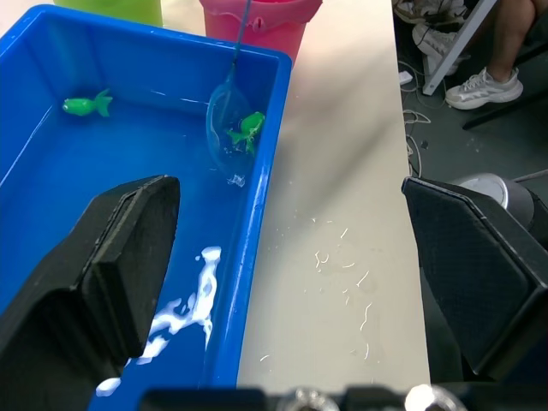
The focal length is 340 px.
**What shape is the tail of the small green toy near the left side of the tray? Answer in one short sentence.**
The tail is forked, spreading into two points.

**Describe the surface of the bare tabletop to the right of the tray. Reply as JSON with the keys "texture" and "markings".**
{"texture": "smooth", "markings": "scattered shiny wet drops and streaks"}

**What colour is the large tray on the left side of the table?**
Bright blue

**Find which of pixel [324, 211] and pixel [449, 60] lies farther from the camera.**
pixel [449, 60]

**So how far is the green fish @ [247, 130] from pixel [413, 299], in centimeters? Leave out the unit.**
18.5

